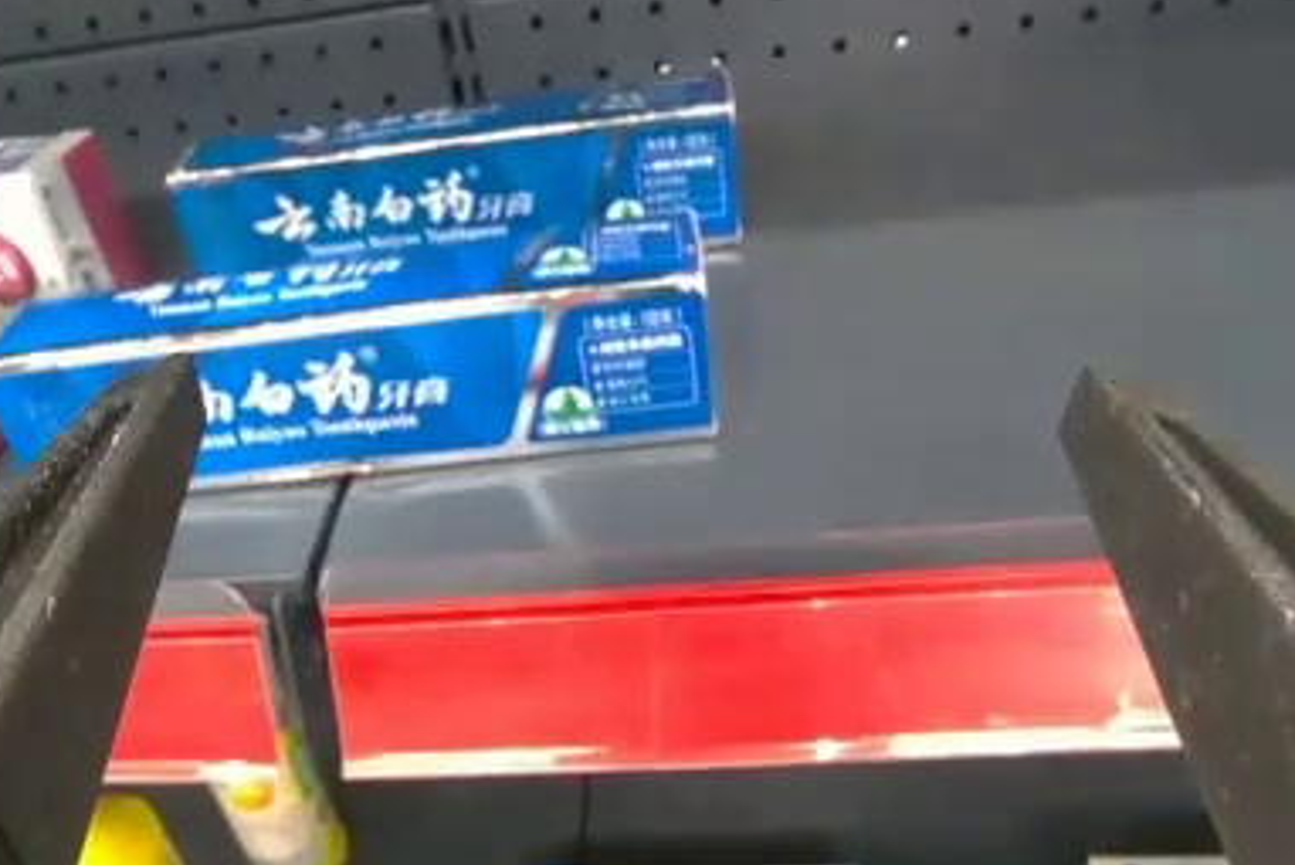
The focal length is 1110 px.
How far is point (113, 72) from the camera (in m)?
0.492
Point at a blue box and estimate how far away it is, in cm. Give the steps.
Pixel: (384, 361)
Edge pixels: (332, 264), (354, 469)
Apparent size = √((354 − 332)² + (469 − 264)²) = 206 px
Actual size ≈ 5.3 cm
Distance = focal length × actual size ÷ apparent size = 1110 × 5.3 ÷ 206 = 28.6 cm
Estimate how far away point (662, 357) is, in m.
0.265
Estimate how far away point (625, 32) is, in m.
0.463
